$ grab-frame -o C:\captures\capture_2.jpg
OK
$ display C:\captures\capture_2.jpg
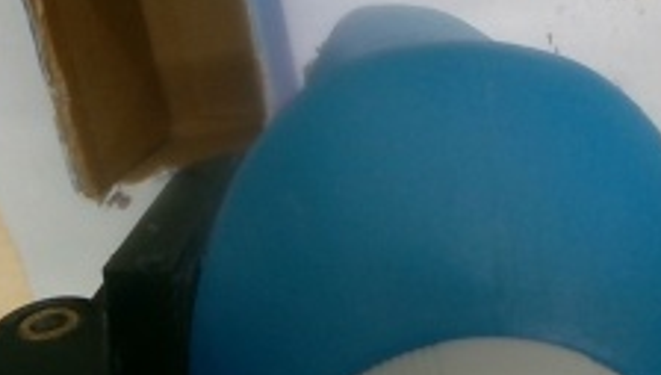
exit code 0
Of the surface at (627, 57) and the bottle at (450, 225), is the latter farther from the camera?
Nope
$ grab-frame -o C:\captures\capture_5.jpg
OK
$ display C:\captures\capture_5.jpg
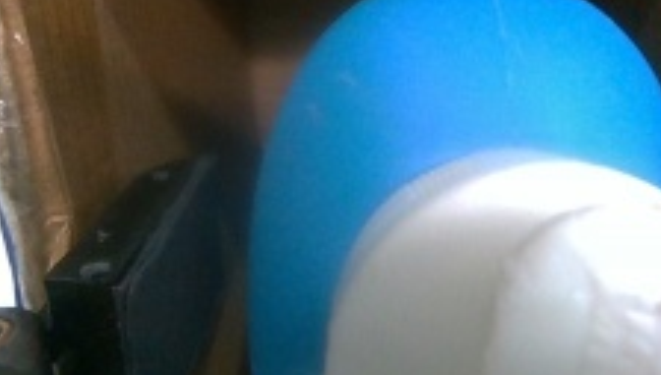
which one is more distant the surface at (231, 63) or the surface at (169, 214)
The surface at (231, 63)
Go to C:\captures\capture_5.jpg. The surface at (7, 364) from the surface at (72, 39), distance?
2 inches
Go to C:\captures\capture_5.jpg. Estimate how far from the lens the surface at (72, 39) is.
4 inches
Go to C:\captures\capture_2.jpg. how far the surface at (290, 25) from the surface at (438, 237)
15 inches
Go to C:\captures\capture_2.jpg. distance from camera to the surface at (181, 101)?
18 inches
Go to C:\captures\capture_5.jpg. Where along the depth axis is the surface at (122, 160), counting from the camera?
4 inches
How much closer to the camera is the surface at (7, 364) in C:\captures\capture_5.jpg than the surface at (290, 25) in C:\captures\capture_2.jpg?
15 inches
